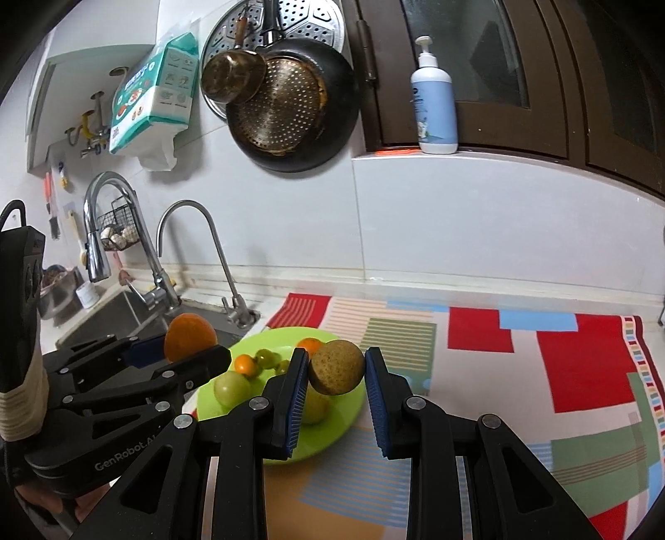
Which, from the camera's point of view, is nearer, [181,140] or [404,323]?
[404,323]

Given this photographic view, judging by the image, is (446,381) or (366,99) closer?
(446,381)

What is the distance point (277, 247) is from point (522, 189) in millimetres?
432

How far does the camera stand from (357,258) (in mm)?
432

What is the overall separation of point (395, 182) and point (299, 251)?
21.5cm

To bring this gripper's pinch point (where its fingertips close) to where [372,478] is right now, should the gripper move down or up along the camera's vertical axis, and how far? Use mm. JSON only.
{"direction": "down", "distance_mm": 150}

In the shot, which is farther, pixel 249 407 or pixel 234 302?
pixel 234 302

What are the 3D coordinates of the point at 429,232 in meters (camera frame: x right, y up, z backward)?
(0.140, 0.080, -0.362)

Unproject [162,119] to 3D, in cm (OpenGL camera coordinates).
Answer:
(-30.2, 28.9, -29.8)

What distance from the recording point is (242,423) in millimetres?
63

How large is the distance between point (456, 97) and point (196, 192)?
540 millimetres

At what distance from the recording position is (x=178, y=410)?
92 mm

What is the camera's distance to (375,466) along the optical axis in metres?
0.21

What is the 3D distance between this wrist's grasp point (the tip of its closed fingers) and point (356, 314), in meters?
0.29

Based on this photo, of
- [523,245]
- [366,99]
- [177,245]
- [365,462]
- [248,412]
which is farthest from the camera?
[177,245]

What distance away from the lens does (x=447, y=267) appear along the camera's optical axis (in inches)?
15.04

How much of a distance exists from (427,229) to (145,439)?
39.1cm

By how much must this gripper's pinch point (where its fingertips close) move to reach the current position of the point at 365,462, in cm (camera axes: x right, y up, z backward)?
(2.9, -14.0, -8.2)

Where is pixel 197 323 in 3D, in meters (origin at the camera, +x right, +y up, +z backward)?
(-0.090, -0.024, -0.149)

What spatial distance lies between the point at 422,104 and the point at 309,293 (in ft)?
1.25

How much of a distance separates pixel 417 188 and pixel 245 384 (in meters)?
0.35

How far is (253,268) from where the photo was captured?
0.53 metres

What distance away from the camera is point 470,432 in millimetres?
60

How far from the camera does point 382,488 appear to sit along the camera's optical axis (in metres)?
0.18

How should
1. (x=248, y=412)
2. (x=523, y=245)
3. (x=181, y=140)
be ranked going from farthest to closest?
1. (x=181, y=140)
2. (x=523, y=245)
3. (x=248, y=412)

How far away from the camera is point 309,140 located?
31.2 centimetres

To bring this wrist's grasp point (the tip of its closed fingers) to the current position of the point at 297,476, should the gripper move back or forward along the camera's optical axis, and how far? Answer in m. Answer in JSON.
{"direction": "forward", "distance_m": 0.074}
